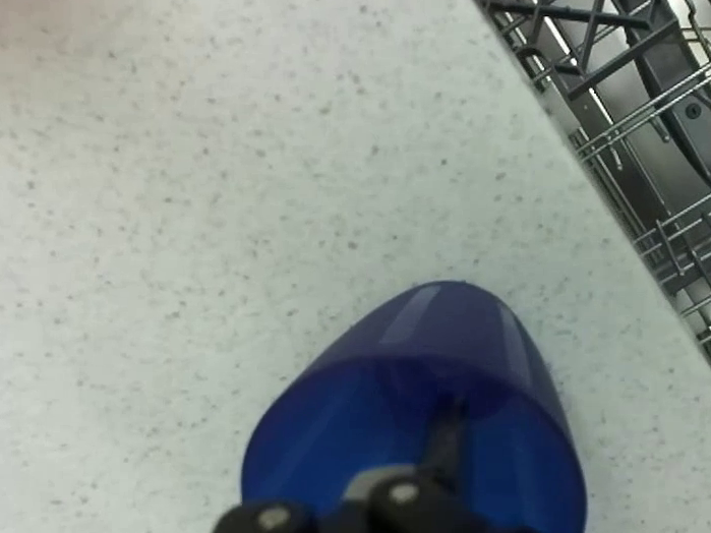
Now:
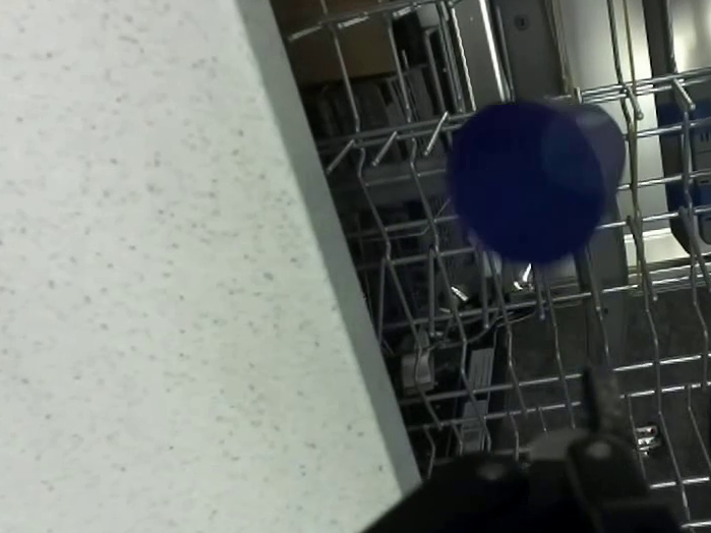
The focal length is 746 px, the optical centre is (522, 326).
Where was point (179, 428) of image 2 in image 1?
out of view
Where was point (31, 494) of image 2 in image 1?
out of view
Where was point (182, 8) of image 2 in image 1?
[604, 291]
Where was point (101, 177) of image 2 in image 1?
hidden
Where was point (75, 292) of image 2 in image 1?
out of view
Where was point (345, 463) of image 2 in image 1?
out of view
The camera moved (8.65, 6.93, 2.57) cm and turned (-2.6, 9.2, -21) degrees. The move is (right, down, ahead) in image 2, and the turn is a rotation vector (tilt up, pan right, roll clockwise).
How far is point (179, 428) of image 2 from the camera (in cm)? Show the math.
In image 1: out of view, so can't triangulate
Depth by eye ≈ 26.6 cm
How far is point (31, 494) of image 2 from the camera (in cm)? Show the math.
In image 1: out of view, so can't triangulate
Depth by eye ≈ 28.2 cm
